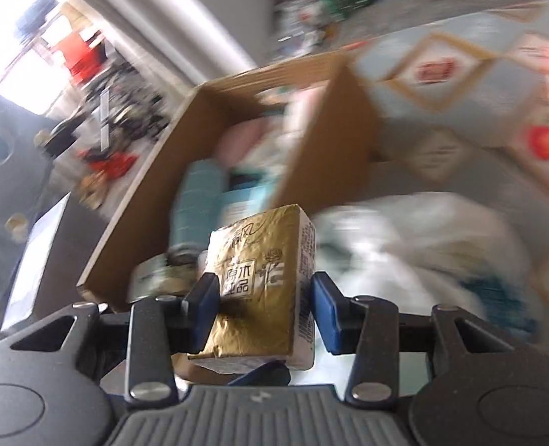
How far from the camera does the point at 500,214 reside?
0.316 m

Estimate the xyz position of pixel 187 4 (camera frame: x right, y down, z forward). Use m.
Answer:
(-0.395, -0.999, 1.497)

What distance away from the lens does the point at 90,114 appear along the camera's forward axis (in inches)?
85.89

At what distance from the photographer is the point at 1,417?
44 mm

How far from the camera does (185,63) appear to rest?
1732 millimetres

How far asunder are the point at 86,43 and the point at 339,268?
97.85 inches

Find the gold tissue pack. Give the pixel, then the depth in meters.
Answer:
(256, 290), 0.136 meters

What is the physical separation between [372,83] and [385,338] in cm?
51.6

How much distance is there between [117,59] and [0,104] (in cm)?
111.5

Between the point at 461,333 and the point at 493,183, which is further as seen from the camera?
the point at 493,183

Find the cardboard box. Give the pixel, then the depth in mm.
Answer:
(336, 149), 402 mm

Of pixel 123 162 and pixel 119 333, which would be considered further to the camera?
pixel 123 162

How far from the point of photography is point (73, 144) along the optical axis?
232.7cm

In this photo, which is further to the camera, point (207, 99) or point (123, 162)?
point (123, 162)

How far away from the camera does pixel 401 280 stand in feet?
0.805

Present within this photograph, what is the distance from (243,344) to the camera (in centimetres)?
12.7

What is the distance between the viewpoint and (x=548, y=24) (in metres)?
0.373

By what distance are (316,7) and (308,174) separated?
5.203 feet

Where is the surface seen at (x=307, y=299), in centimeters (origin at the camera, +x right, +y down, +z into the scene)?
(1.2, 2.8, 13.4)
